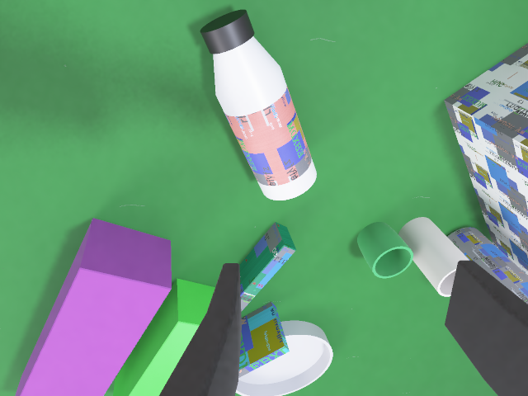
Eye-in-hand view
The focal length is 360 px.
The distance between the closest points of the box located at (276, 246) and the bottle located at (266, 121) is 0.054 meters.
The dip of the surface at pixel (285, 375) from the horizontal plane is 2 degrees.
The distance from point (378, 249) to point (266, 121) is 0.184 meters.
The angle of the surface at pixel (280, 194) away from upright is 62 degrees.
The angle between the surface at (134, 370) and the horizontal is 90 degrees.
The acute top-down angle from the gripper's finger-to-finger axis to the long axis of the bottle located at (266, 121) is 69 degrees.
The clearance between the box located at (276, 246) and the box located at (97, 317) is 0.073 meters.
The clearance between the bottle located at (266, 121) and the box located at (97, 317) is 0.098 meters.
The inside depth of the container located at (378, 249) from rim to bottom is 0.039 meters.
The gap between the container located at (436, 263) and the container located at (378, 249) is 0.008 meters.
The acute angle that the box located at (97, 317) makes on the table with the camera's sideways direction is 58 degrees.
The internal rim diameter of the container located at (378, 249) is 0.037 meters.
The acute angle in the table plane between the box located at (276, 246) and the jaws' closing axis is 54 degrees.
